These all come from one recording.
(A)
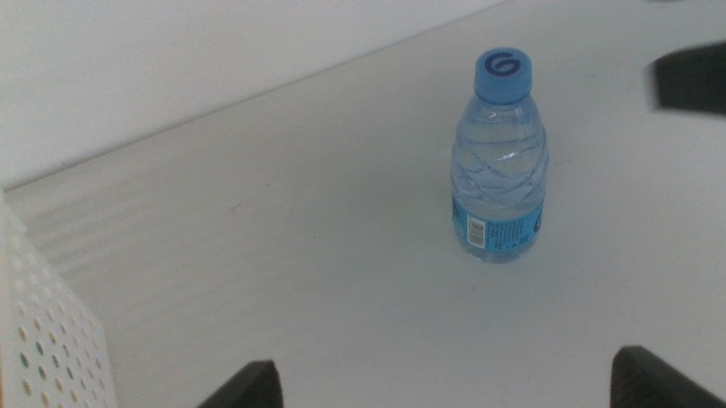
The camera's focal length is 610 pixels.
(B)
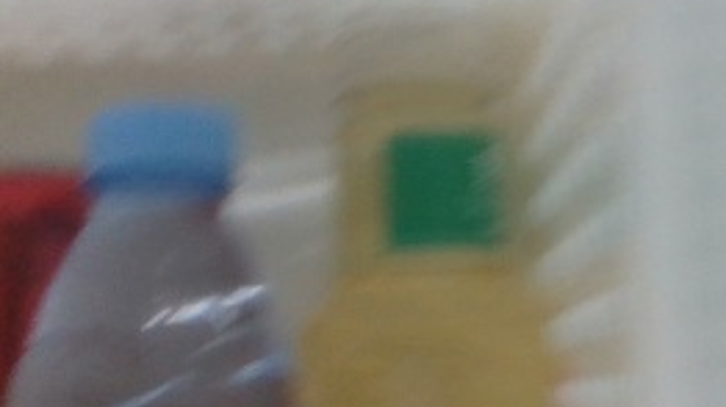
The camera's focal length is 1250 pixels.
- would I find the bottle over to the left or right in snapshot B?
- left
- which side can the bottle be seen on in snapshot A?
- right
